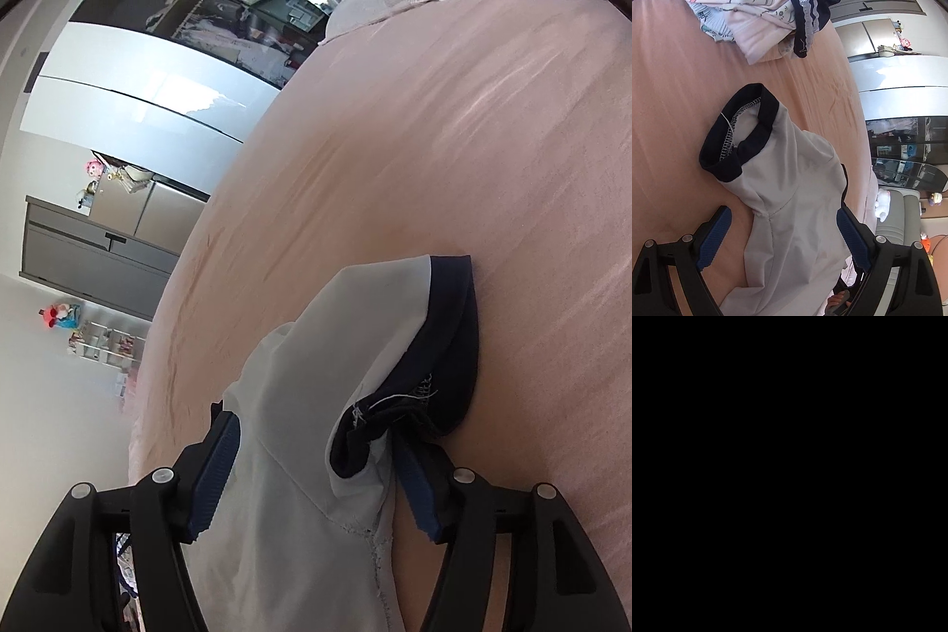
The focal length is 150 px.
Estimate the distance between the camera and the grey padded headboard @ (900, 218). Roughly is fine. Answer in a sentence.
The grey padded headboard @ (900, 218) appears at a camera distance of 1.05 m.
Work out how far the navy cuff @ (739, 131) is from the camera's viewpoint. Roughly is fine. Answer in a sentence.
The depth of the navy cuff @ (739, 131) is 0.11 m.
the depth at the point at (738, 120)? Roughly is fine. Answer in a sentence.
Measured from the camera, the point at (738, 120) is 0.11 m away.
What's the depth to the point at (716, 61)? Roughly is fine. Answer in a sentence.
Seen from the camera, the point at (716, 61) lies at a depth of 0.09 m.
